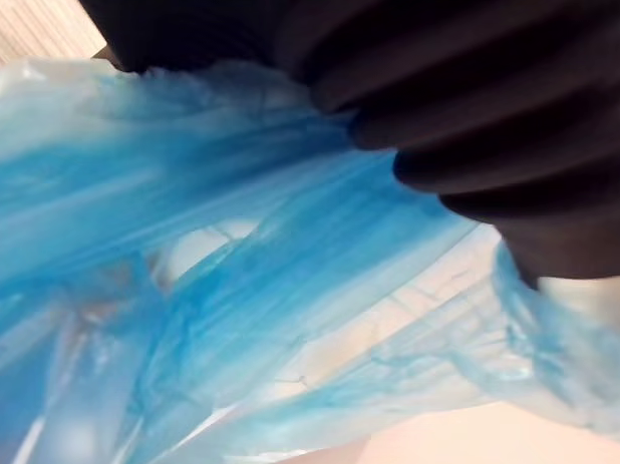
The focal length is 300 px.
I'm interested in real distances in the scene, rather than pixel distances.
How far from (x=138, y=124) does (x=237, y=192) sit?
6.0 centimetres

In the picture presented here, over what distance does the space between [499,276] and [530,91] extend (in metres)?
0.172

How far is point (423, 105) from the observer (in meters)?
0.089

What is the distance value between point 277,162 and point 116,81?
7.1cm

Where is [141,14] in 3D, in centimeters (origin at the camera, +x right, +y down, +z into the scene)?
(-5.4, -7.0, 10.0)

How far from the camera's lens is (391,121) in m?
0.098

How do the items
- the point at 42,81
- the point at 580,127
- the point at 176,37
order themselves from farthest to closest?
the point at 42,81 → the point at 176,37 → the point at 580,127

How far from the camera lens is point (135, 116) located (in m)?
0.128

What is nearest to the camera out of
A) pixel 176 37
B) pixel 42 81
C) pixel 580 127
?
pixel 580 127

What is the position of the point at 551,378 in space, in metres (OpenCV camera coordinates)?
(0.153, 0.093, 0.186)

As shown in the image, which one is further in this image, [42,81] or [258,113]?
[42,81]

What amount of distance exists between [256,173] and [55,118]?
0.102 m

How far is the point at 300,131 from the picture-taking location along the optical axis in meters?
0.124

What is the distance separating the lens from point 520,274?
0.578 ft

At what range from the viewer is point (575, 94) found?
0.214 ft

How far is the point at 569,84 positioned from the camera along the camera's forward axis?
0.062 metres

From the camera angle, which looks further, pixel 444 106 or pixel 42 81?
pixel 42 81

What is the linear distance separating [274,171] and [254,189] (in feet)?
0.074

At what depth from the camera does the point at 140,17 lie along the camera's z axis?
0.100 m

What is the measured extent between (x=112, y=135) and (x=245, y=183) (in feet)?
0.208

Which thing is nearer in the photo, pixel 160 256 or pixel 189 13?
pixel 189 13

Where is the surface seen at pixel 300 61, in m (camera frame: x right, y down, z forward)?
(-0.003, -0.047, 0.085)

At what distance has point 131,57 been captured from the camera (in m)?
0.109
